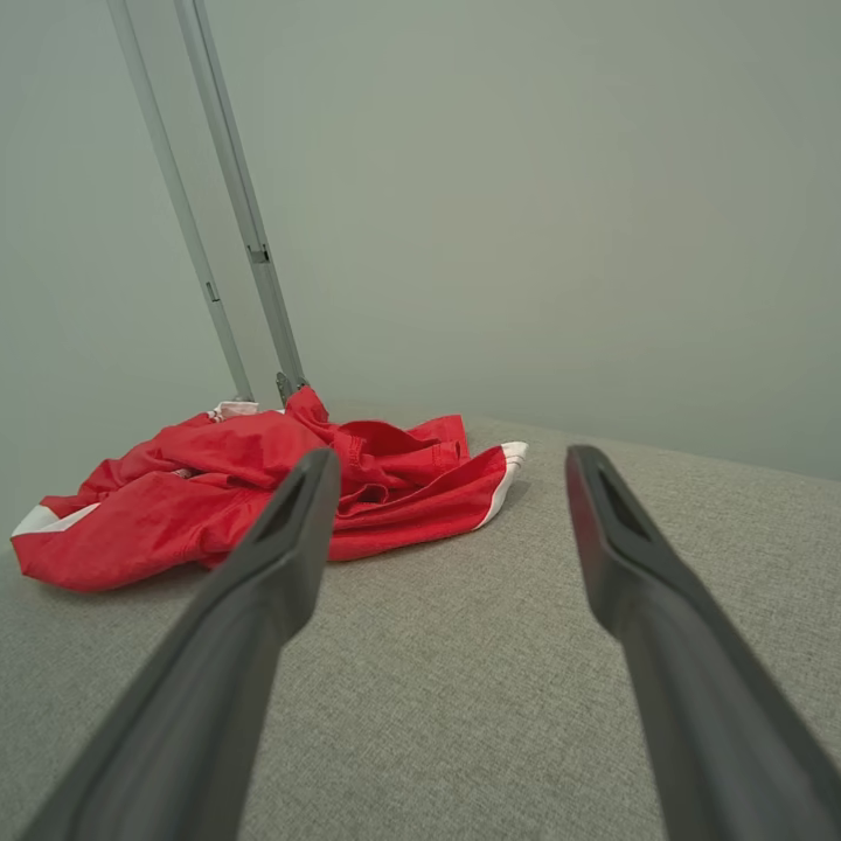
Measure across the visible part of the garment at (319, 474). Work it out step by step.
Actual size ≈ 35.5 cm
Edges: (32, 509), (526, 449)
Size in pixels = √((526 - 32)² + (509 - 449)²) = 498 px
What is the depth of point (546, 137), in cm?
62.4
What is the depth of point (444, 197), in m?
0.73
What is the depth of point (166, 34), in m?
0.83
